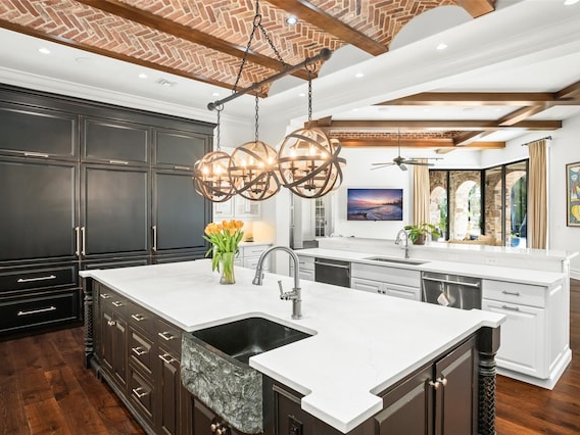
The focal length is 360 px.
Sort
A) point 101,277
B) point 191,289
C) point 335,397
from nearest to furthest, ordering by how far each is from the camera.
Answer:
point 335,397, point 191,289, point 101,277

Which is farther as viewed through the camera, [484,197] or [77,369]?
[484,197]

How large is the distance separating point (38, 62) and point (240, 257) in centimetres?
349

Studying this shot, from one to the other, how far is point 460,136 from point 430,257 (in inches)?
207

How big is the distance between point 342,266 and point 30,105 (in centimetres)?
399

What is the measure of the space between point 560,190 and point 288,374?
27.6 ft

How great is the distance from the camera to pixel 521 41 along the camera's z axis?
296 centimetres

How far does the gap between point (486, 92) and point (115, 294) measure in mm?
5387

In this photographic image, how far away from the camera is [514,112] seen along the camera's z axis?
617 centimetres

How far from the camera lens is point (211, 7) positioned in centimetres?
300

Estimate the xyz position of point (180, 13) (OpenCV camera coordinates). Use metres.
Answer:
(-0.92, -1.71, 3.03)

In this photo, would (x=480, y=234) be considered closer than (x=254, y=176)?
No

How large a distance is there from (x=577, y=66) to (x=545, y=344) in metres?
3.55

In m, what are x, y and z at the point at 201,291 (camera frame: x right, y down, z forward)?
(-0.60, 0.51, 2.47)

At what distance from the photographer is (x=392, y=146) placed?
8426mm

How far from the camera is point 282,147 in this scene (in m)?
2.02

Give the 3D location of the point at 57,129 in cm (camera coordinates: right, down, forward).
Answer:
(-270, -103, 426)

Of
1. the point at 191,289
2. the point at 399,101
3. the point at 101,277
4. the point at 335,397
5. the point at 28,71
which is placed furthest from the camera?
the point at 399,101

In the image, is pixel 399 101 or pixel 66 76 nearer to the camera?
pixel 66 76

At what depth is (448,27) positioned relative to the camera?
293cm

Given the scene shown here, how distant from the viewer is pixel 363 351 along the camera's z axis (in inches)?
54.2

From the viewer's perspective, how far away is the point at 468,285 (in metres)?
3.12

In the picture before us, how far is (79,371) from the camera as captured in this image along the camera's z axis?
3.21 meters
